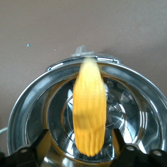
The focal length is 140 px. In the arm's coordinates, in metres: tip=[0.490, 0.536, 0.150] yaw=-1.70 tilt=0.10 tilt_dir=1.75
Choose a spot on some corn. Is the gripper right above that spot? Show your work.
Corn: at (88, 111)
Going straight down, the gripper lands at: (83, 125)
Gap right in the picture: about 0.007 m
Gap up in the picture: about 0.022 m
Picture right, in the arm's axes = (cos(yaw), sin(yaw)) = (cos(-1.70), sin(-1.70)) = (-0.129, -0.992)
Picture up, in the arm's axes = (-sin(yaw), cos(yaw)) = (0.992, -0.129)
Move = gap right * picture right + gap up * picture up = 0.007 * (-0.129, -0.992) + 0.022 * (0.992, -0.129) = (0.021, -0.010) m
Goal = tip + move = (0.490, 0.536) + (0.021, -0.010) = (0.511, 0.526) m
Distance to move = sqrt(0.021^2 + (-0.010)^2) = 0.023 m
Lined up (within 0.02 m)? 0.023 >= 0.02, so no
